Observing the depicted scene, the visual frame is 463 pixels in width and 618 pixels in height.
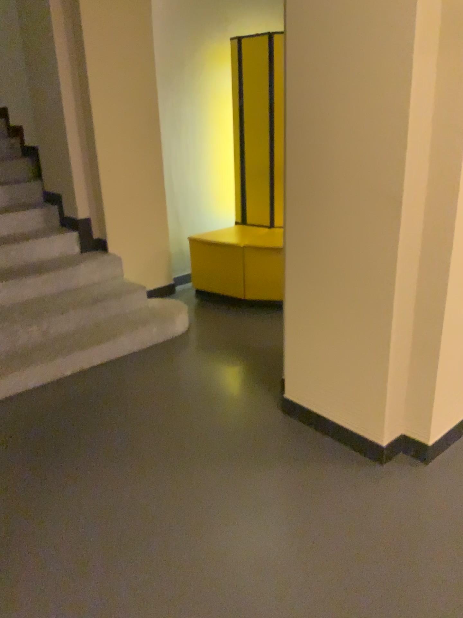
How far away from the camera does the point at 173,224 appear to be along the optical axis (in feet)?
14.1

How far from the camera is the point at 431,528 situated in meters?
1.81

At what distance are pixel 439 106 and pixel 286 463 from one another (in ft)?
4.85

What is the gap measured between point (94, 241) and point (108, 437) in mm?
1886

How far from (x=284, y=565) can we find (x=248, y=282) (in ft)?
7.96

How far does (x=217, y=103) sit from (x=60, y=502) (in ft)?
10.9

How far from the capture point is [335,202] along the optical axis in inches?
78.7

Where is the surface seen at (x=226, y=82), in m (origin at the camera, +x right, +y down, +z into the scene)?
(-0.03, -1.76, 4.14)

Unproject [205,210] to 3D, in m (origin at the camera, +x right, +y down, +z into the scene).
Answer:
(-0.22, -0.81, 4.55)

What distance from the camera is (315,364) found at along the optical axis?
229 cm

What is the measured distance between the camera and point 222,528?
184 cm

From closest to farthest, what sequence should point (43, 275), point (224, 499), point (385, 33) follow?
1. point (385, 33)
2. point (224, 499)
3. point (43, 275)

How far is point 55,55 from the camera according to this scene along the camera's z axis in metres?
3.52

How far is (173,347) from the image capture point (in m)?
3.30

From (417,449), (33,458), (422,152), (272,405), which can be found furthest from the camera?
(272,405)

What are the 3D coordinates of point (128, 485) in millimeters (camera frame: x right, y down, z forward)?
(-414, 738, 2084)

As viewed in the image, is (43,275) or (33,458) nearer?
(33,458)

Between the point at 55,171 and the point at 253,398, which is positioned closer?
the point at 253,398

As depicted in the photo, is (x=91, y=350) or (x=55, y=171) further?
(x=55, y=171)

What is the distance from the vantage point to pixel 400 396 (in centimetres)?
206

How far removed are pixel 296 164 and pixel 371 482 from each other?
1300 millimetres

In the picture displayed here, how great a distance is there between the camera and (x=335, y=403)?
7.45ft

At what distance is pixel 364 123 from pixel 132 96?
236cm
